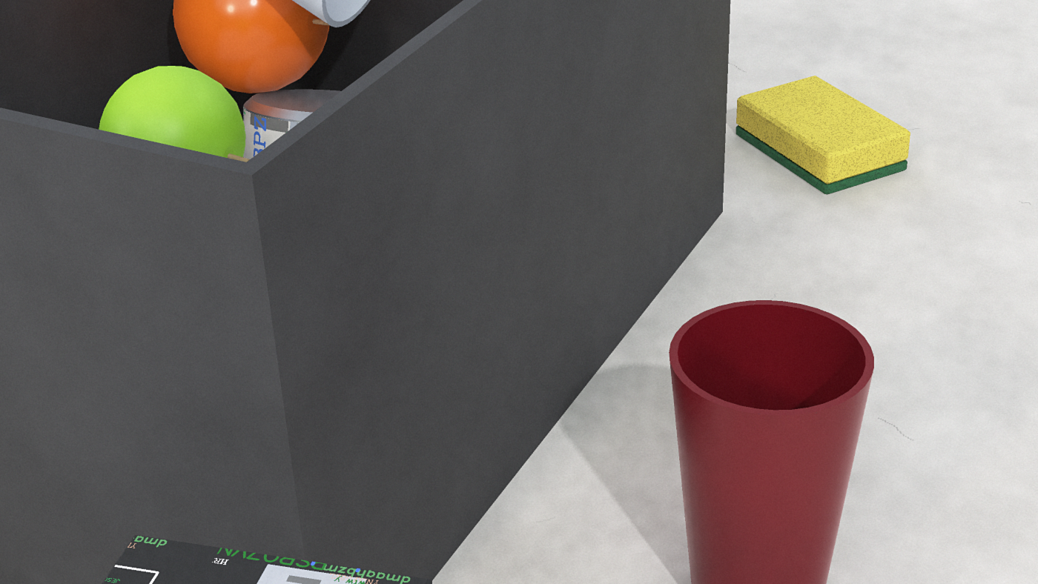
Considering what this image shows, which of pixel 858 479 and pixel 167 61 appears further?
pixel 167 61

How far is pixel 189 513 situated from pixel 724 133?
0.402 m

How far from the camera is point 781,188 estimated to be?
0.903m

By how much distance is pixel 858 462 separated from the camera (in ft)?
2.284

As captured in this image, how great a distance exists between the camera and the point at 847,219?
872 mm

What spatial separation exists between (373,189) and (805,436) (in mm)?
166

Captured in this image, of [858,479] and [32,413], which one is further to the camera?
[858,479]

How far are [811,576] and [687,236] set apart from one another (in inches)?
10.95

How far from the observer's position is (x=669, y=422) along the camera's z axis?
72.4 cm

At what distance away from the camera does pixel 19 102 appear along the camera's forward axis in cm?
79.7

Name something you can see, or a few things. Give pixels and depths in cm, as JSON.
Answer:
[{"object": "cup", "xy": [764, 458], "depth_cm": 55.2}]

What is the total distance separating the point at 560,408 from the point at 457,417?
0.106 meters

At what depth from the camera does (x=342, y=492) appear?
1.833ft

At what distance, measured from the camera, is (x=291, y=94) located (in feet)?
2.835

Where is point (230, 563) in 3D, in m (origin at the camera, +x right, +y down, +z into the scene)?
(-0.064, 0.060, 0.361)

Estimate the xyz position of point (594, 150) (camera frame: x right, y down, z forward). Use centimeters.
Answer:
(3.3, -6.1, 69.8)

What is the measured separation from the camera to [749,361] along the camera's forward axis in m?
0.607

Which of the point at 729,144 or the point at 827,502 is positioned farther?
the point at 729,144
